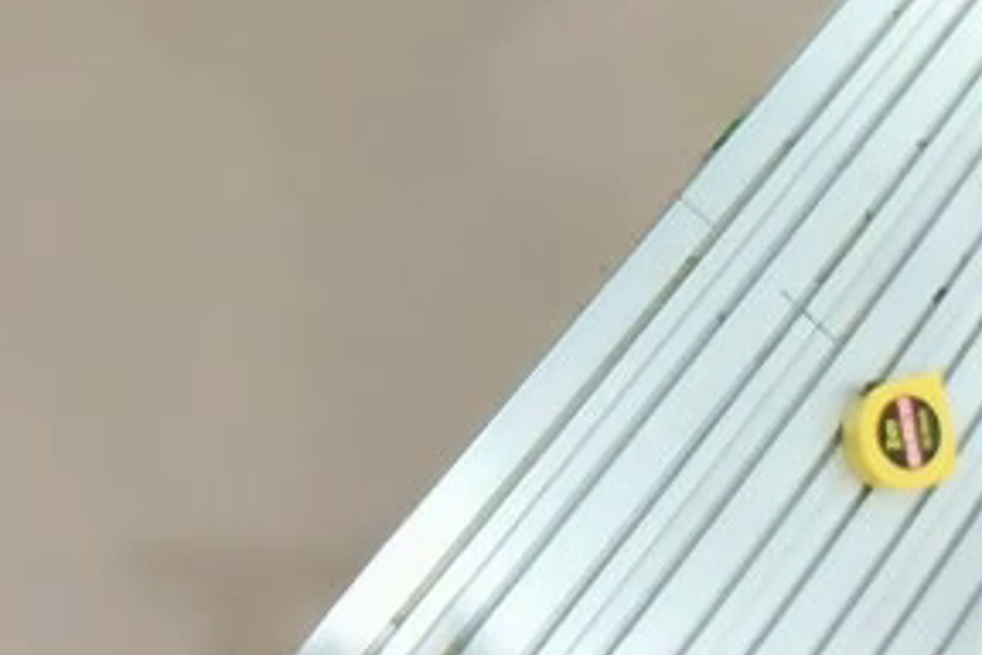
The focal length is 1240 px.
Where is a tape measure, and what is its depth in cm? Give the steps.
Pixel: (895, 434)
Endpoints: (900, 380), (900, 489)
Size in the image = 489 - 380 = 109 px
Real size ≈ 5.7 cm
Distance = focal length · real size / size in the image = 1240 · 5.7 / 109 = 64.8 cm
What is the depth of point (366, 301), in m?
0.454
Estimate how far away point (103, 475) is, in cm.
42.2
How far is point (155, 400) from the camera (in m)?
0.429
